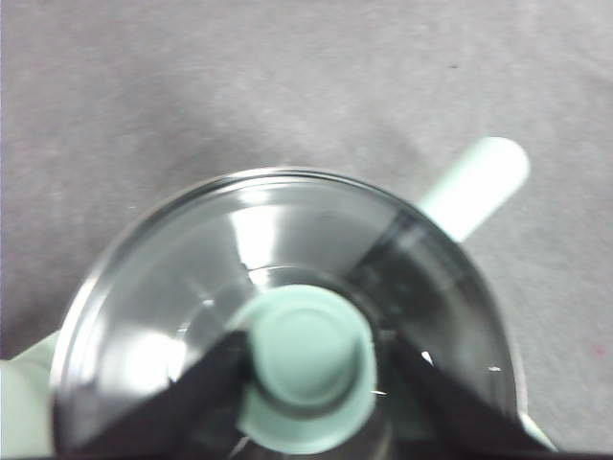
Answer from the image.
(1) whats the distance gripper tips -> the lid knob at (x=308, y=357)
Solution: 1.4 centimeters
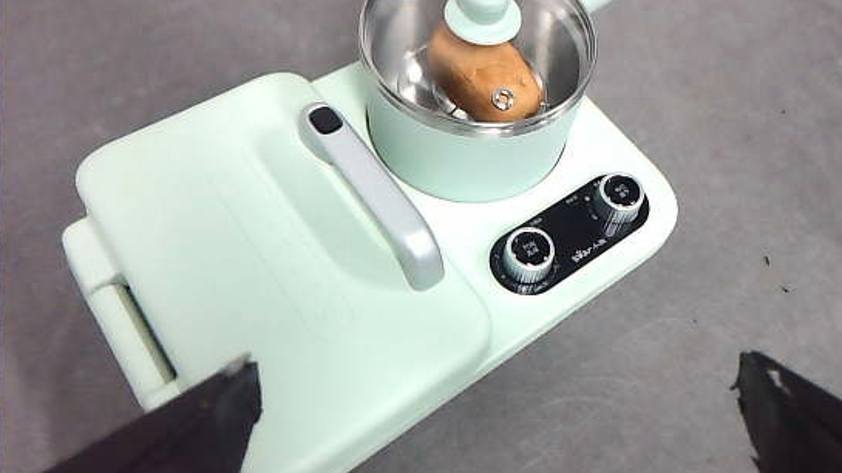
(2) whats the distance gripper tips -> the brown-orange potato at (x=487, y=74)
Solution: 35.0 centimeters
